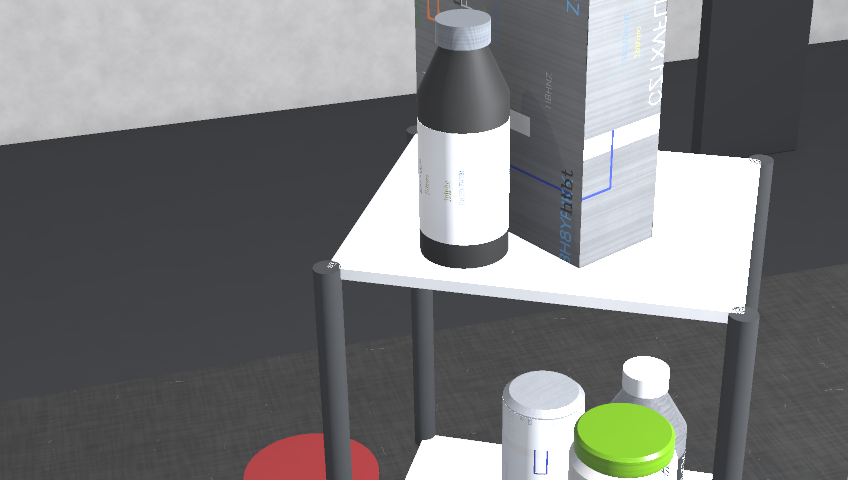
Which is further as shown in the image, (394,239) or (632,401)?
(632,401)

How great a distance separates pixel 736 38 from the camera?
3.121 m

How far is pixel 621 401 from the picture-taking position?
2.929ft

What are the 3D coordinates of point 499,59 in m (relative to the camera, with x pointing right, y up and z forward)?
(0.042, 0.101, 0.771)

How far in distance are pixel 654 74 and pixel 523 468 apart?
28.0cm

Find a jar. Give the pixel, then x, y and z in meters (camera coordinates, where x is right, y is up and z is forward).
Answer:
[622, 445], at (0.119, -0.123, 0.824)

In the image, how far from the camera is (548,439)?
0.871m

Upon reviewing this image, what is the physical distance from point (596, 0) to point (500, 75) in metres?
0.071

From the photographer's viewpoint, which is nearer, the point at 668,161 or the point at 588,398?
the point at 668,161

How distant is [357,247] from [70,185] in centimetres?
254.1

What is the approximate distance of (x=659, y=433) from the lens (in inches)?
32.83

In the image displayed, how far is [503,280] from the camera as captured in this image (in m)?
0.763

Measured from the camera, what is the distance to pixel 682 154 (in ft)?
2.977

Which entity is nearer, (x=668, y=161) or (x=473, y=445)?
(x=668, y=161)

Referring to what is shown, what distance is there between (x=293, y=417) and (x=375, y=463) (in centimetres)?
9.6

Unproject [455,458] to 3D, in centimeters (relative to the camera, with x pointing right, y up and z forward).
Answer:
(2.4, -16.6, 104.3)

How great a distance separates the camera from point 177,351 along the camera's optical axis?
2.563 metres

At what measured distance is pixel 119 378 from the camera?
8.155 feet
